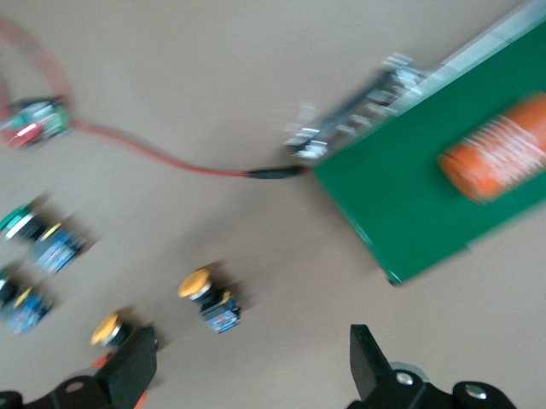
### If the image is covered over from the top downward, is the orange cylinder @ x=503, y=153 hidden before the yellow cap @ x=198, y=279?
yes

### If the yellow cap @ x=198, y=279 and the orange cylinder @ x=503, y=153 were both pushed leftward across the camera's view, which of the yellow cap @ x=198, y=279 or the orange cylinder @ x=503, y=153 would be in the lead?
the yellow cap

### After turning the image a quarter turn counterclockwise, would the yellow cap @ x=198, y=279 sit below or above the orange cylinder @ x=503, y=153?
below

